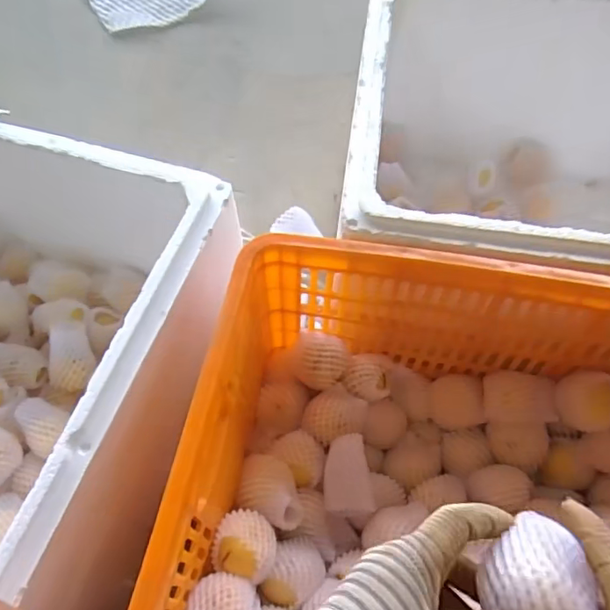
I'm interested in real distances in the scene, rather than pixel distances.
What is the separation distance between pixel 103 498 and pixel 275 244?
27.7cm

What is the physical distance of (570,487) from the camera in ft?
1.941

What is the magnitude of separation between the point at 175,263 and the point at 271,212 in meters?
0.467

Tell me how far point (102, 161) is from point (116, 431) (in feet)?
0.963

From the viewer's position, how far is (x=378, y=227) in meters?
0.519

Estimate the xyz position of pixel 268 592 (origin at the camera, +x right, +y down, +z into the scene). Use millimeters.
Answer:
(-34, 264, 493)

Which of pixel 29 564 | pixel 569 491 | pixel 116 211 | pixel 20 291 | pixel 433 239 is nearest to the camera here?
pixel 29 564

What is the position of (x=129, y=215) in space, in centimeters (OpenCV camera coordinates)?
(-31.1, -15.8, 95.1)

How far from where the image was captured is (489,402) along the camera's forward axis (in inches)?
23.76

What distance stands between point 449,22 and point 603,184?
0.356 meters

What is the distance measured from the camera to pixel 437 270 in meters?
0.510

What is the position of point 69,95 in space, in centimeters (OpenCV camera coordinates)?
(-47.4, -42.2, 108.2)

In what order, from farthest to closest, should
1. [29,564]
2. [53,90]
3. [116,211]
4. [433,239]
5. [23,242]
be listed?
[53,90], [116,211], [23,242], [433,239], [29,564]

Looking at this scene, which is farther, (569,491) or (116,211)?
(116,211)

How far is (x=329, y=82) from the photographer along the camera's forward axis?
104.7 cm

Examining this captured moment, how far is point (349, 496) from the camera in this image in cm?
55.1

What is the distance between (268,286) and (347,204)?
0.383 feet

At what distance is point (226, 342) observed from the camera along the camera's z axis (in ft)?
1.543

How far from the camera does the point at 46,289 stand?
2.491 feet

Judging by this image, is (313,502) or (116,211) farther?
(116,211)

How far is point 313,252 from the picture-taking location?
52.9 centimetres

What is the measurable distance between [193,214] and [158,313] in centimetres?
11.1

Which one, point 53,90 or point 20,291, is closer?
point 20,291
